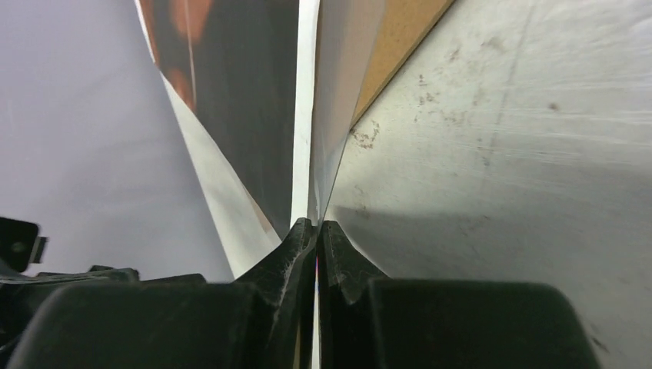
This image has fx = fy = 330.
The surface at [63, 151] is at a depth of 38.7 centimeters.
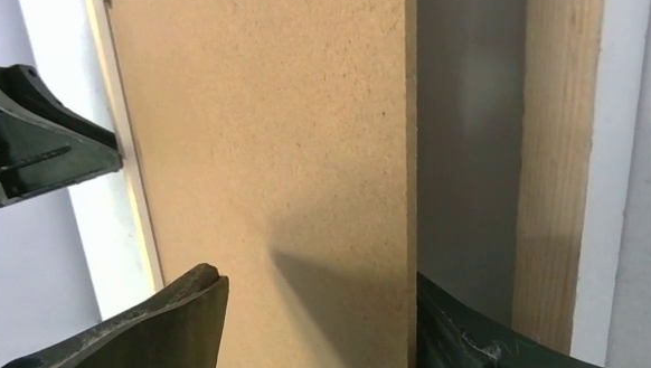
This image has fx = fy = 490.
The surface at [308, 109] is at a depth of 12.8 centimeters.
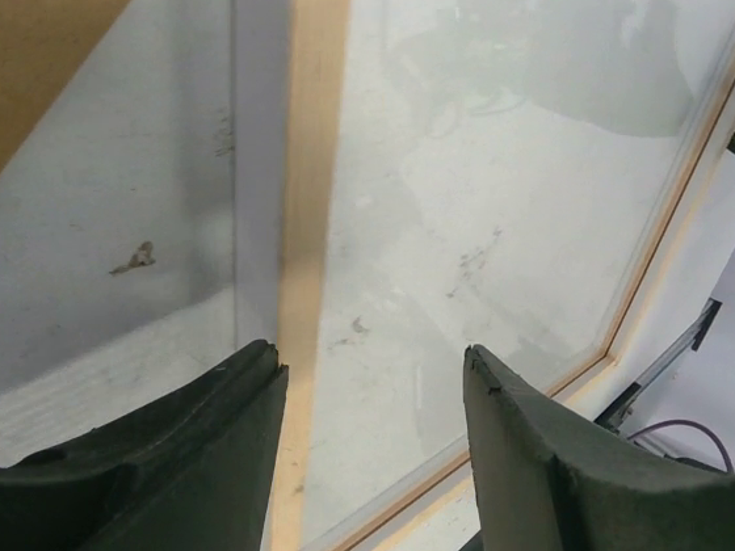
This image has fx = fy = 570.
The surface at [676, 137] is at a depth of 33.2 centimeters.
